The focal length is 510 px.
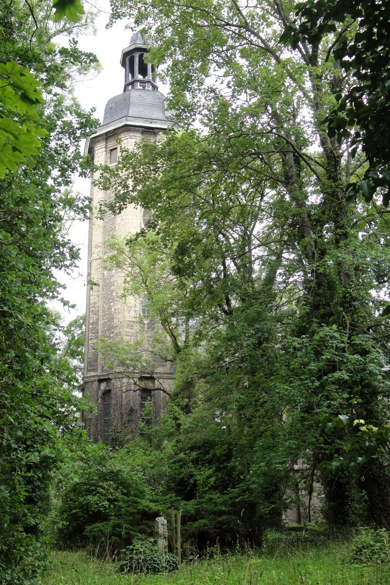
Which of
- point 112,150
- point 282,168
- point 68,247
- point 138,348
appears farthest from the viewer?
point 112,150

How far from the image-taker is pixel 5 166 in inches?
90.0

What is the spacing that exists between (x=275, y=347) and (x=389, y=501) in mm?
4149

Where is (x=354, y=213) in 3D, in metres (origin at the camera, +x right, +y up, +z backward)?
(4.00, 1.97, -12.70)

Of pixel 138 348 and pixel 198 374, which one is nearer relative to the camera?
pixel 198 374

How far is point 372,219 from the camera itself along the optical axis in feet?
40.0

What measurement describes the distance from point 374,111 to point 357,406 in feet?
26.4

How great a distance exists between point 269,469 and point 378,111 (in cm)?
875

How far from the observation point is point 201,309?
14141 mm

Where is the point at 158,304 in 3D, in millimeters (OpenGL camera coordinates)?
(-1443, -489, -19906)

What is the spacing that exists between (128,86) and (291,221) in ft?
94.5

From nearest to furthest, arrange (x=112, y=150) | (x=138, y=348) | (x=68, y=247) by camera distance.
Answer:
(x=68, y=247)
(x=138, y=348)
(x=112, y=150)

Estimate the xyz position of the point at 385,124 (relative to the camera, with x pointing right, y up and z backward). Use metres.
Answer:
(1.13, 0.99, -2.99)

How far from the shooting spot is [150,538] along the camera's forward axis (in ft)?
33.6

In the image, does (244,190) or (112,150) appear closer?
(244,190)

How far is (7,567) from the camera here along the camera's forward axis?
16.2 ft

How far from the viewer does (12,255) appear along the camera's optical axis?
20.1 feet

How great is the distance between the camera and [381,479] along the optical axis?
1037cm

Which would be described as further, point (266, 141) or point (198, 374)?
point (198, 374)

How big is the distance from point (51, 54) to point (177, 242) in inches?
290

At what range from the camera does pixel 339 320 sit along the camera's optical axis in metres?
11.3

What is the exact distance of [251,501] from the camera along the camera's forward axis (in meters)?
13.1

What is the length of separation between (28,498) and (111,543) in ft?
12.5
